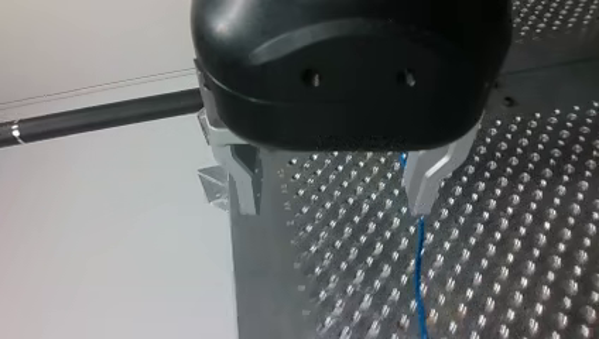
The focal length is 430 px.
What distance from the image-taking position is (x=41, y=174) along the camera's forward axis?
460mm

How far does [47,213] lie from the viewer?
41.3 cm

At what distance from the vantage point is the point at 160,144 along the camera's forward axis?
0.48m

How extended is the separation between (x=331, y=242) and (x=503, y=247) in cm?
12.9

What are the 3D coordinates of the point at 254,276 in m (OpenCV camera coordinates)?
(-0.037, 0.071, 0.326)

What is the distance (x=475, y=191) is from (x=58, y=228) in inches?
14.67

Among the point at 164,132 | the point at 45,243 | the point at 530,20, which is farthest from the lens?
the point at 530,20

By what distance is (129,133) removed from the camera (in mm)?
502

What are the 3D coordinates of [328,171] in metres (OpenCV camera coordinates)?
(0.022, -0.010, 0.391)

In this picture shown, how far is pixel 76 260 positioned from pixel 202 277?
0.12 metres

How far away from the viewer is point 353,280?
31.5 centimetres

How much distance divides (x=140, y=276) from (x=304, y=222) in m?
0.14

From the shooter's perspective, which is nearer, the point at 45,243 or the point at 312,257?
the point at 312,257

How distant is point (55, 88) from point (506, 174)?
0.56 meters

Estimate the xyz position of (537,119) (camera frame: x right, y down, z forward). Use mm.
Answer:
(223, -61, 413)

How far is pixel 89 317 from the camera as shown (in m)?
0.33

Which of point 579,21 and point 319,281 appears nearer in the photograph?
point 319,281

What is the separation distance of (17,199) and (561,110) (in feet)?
1.79

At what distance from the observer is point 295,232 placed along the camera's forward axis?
1.147 ft

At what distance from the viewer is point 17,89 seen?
56.1 centimetres

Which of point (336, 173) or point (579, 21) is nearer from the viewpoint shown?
point (336, 173)

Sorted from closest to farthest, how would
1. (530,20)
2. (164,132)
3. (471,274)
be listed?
(471,274)
(164,132)
(530,20)

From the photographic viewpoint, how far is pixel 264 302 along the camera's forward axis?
31.0cm
